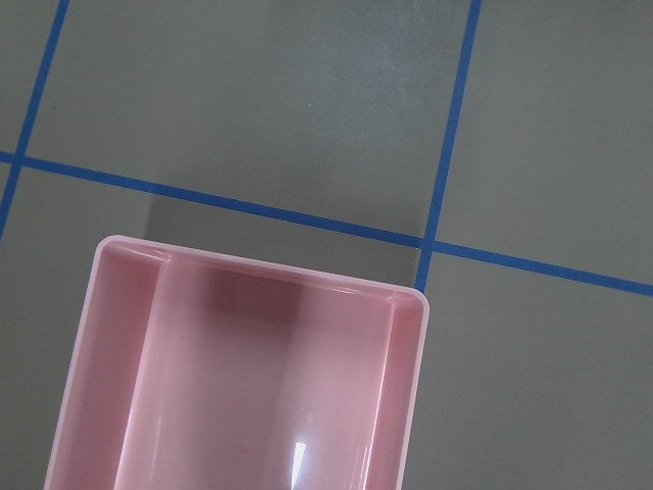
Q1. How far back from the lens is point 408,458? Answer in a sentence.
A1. The camera's distance to point 408,458 comes out to 42.5 cm.

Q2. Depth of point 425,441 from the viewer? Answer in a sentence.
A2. Looking through the camera, point 425,441 is about 42.6 cm away.

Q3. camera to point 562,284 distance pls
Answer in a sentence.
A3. Point 562,284 lies at roughly 43.8 cm from the camera.

